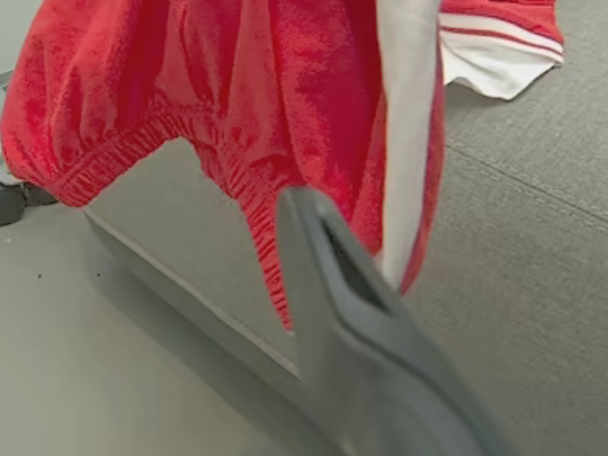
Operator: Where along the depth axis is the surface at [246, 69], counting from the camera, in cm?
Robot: ~26.0 cm
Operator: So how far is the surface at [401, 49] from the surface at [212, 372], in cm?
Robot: ~56.0 cm
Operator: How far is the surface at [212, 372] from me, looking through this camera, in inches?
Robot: ~29.0 in
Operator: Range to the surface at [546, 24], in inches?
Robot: ~20.5 in
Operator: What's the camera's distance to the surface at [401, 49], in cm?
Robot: ~22.0 cm
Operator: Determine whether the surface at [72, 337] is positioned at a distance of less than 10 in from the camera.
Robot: nope
